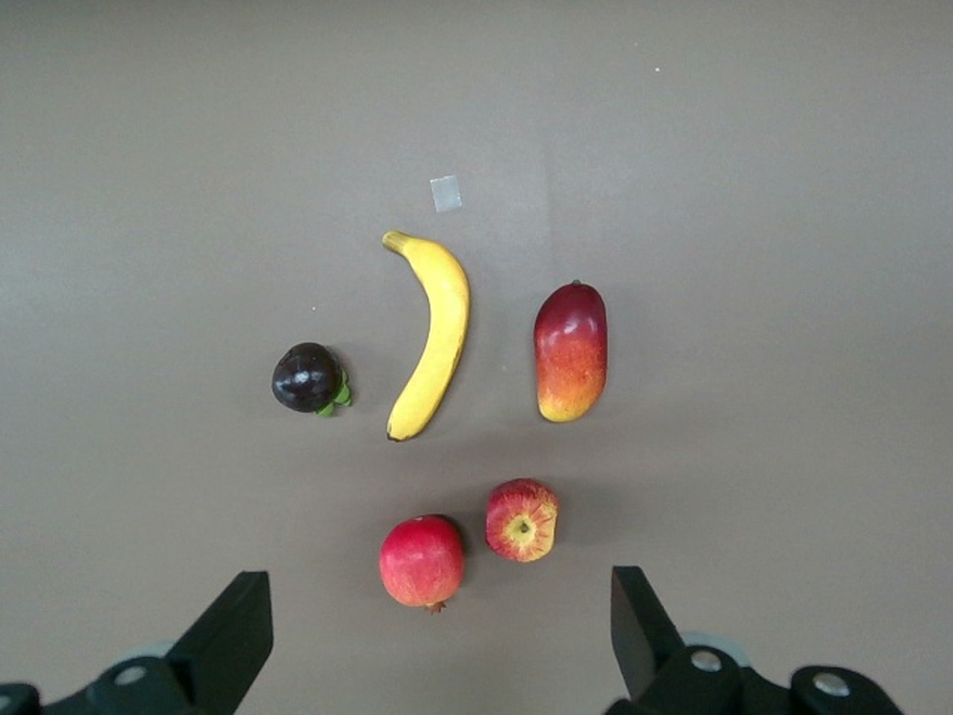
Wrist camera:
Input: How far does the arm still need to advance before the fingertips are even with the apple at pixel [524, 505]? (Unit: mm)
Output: 322 mm along the approach axis.
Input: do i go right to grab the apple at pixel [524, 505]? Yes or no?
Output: Yes
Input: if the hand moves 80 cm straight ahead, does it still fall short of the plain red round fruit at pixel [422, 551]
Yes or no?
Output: No
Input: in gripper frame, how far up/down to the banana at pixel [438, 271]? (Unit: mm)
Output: It's 112 mm up.
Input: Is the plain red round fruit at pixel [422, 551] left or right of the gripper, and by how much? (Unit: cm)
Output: Approximately 4.2 cm to the left.
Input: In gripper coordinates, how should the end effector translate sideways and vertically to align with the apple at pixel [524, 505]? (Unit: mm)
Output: The gripper should go 47 mm to the right and 87 mm down.
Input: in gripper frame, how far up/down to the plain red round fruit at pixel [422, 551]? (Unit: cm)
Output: It's 13.1 cm down.
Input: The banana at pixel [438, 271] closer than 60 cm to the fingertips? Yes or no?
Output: Yes
